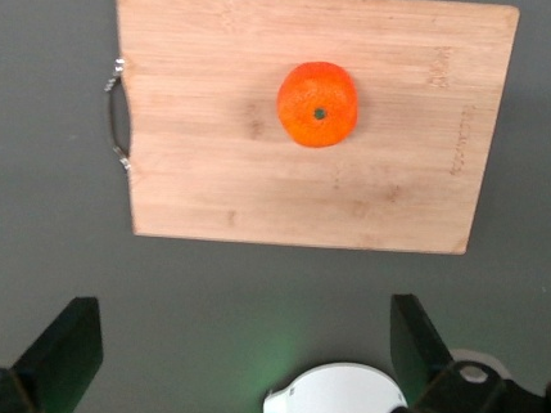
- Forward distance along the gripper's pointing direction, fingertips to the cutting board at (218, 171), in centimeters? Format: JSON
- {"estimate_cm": 30.5}
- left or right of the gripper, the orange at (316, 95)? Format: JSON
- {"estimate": "right"}
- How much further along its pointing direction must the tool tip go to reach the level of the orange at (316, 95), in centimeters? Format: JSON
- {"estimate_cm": 22.3}
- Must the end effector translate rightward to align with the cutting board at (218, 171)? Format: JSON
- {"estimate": false}
